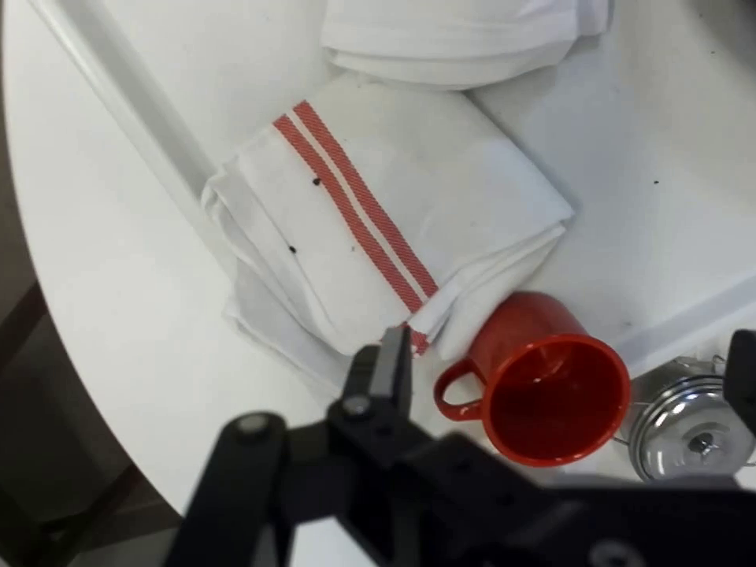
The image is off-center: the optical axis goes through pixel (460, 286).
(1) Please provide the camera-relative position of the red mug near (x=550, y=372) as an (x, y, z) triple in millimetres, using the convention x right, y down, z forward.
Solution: 66, 63, 421
